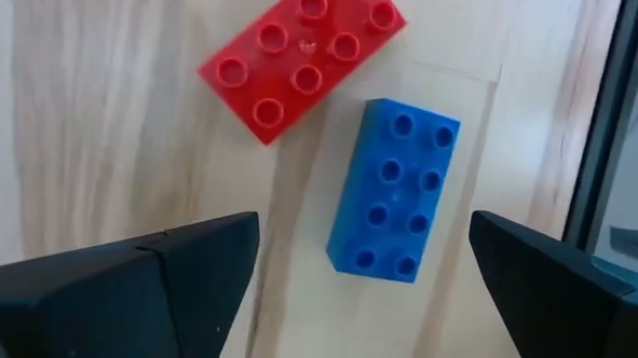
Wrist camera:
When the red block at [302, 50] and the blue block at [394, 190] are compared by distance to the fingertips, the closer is the blue block.
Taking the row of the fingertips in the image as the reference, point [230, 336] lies below it.
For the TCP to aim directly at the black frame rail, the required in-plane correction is 14 centimeters to the right and 1 centimeter up.
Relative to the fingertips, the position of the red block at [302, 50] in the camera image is higher.
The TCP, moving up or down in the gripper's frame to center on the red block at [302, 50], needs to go 5 centimeters up.
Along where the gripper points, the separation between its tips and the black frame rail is 8 centimeters.
